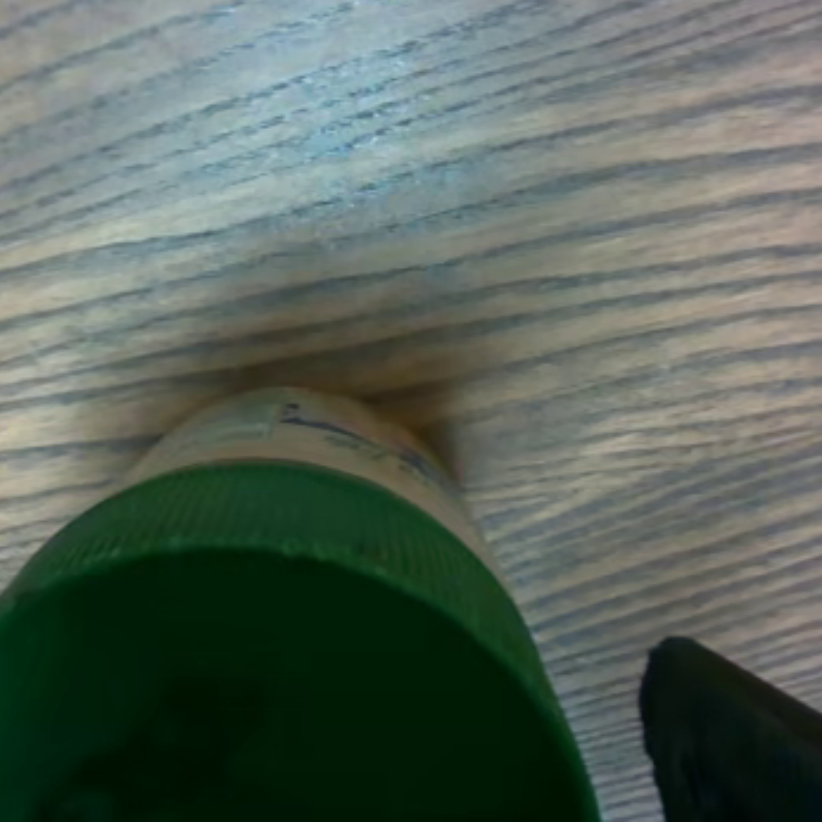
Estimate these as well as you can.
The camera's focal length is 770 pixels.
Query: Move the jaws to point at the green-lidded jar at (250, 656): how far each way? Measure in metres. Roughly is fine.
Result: 0.00 to the left; 0.02 up
